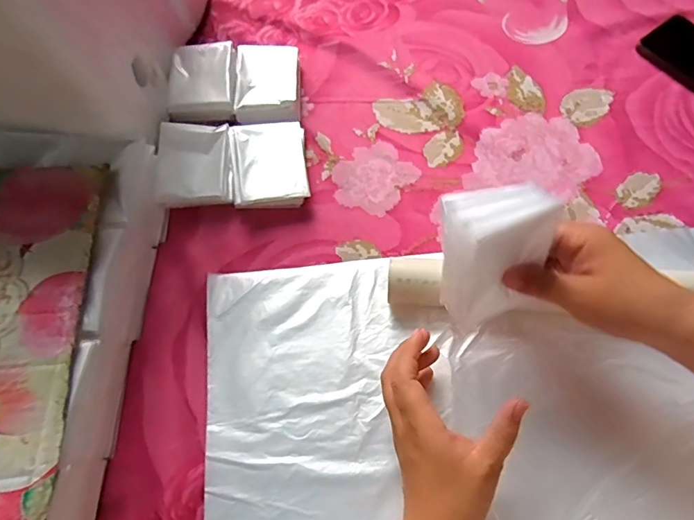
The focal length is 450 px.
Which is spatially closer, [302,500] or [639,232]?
[302,500]

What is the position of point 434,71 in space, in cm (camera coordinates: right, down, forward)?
(9.9, -21.1, 49.6)

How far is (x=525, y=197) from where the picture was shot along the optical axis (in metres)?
0.266

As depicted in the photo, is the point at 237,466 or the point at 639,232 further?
the point at 639,232

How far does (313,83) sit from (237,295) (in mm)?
253

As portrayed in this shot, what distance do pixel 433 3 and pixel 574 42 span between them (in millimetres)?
176

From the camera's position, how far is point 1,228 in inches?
14.92

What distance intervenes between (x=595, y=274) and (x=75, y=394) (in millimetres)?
358

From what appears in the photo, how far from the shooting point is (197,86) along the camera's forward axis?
1.553 feet

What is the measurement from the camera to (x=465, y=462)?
0.908ft

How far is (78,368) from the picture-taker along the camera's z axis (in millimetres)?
336

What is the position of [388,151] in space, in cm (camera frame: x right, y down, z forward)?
(4.4, -11.2, 46.0)

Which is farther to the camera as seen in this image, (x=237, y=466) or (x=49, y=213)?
(x=49, y=213)

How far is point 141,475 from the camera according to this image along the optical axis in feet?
1.154

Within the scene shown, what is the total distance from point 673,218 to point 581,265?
20.8 cm

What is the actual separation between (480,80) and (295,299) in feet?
1.045

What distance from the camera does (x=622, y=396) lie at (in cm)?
34.4

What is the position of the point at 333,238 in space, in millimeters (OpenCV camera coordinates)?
(-11, -20, 423)

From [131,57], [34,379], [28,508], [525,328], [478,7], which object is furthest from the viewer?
[478,7]

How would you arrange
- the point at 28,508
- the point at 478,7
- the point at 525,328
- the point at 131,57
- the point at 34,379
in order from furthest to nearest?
the point at 478,7 → the point at 131,57 → the point at 525,328 → the point at 34,379 → the point at 28,508

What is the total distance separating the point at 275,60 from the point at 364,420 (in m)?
0.372

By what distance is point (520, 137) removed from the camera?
0.453 metres

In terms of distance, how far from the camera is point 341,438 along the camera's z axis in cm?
35.0
